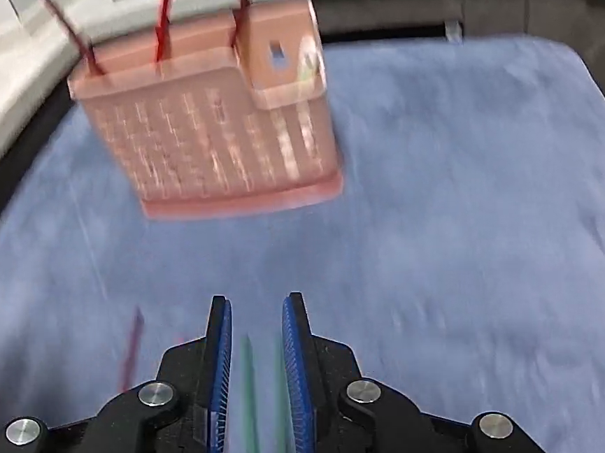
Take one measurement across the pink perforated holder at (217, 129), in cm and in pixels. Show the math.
Physical size: about 16.5 cm
Edges: (187, 21), (220, 215)
Size in the image = sqrt((220 - 187)^2 + (215 - 21)^2) = 197 px
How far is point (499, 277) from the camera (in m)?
0.267
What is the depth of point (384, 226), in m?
0.324
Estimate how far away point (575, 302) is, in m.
0.234
